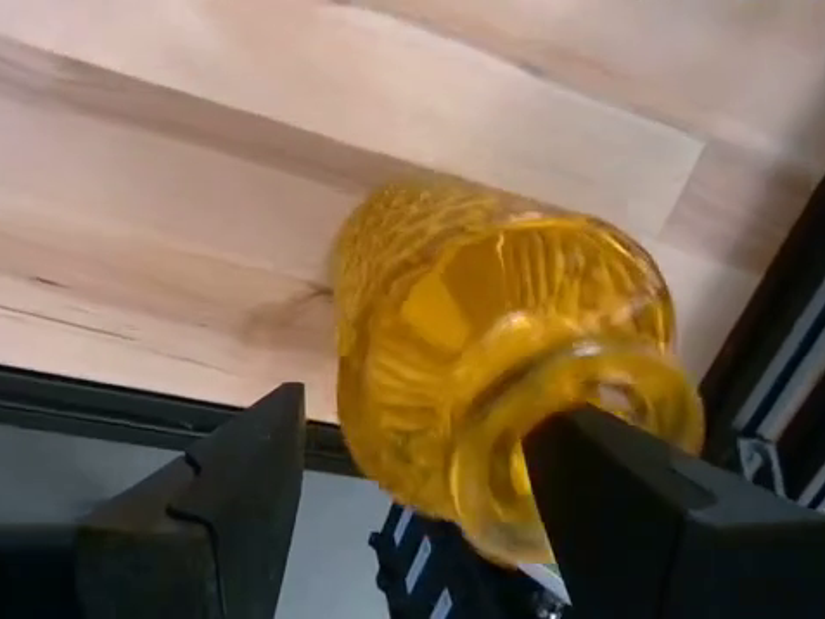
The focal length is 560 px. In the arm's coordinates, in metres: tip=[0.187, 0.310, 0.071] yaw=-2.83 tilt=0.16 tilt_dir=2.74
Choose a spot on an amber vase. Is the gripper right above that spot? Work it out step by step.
Amber vase: pixel (492, 370)
Spot straight below the gripper: (416, 403)
Error right in the picture ~ 0.008 m
Error up in the picture ~ 0.015 m
Picture right, in the arm's axes = (cos(yaw), sin(yaw)) = (cos(-2.83), sin(-2.83)) = (-0.952, -0.307)
Picture up, in the arm's axes = (-sin(yaw), cos(yaw)) = (0.307, -0.952)
Move = error right * picture right + error up * picture up = 0.008 * (-0.952, -0.307) + 0.015 * (0.307, -0.952) = (-0.003, -0.017) m
New position = tip + move = (0.187, 0.310) + (-0.003, -0.017) = (0.184, 0.293) m
Length of the move = sqrt((-0.003)**2 + (-0.017)**2) = 0.017 m
Lined up (within 0.02 m)? 0.017 < 0.02, so yes
